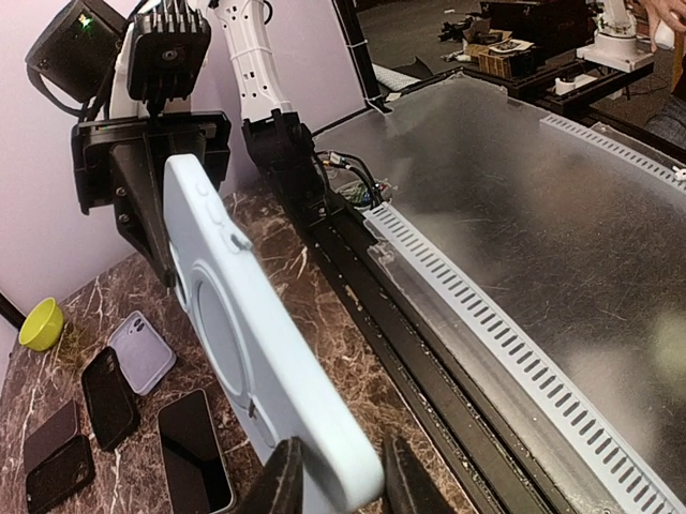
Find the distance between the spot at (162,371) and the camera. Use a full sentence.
The camera's distance to the spot at (162,371) comes out to 41.0 cm.
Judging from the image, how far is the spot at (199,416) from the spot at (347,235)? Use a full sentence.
The straight-line distance between the spot at (199,416) and the spot at (347,235) is 29.0 cm.
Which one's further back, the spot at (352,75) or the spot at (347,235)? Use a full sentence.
From the camera's viewpoint, the farther of the spot at (352,75) and the spot at (347,235) is the spot at (352,75).
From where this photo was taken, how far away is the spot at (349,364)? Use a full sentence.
The distance from the camera to the spot at (349,364) is 35.1 cm.
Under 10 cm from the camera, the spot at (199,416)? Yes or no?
no
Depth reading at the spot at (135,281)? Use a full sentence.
The spot at (135,281) lies at roughly 58.9 cm from the camera.
